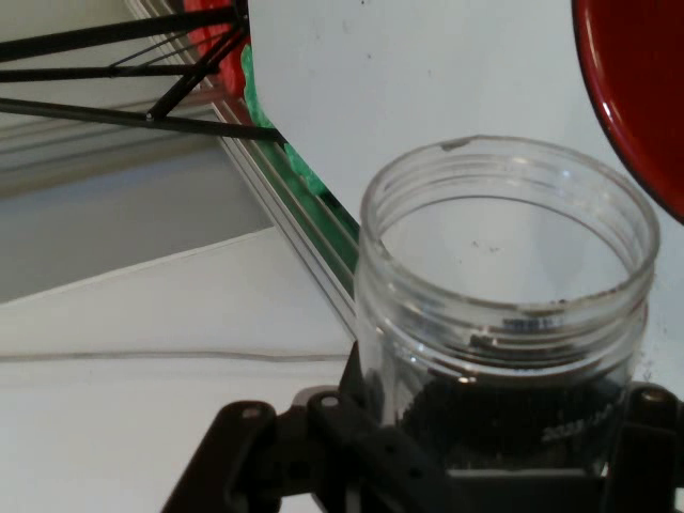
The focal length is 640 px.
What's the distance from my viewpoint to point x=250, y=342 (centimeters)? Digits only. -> 76.2
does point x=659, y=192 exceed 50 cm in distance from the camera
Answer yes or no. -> No
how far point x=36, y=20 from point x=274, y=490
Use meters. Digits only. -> 1.571
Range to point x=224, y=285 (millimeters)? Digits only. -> 834
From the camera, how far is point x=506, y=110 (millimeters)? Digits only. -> 359
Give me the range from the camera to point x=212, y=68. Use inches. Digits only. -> 32.5
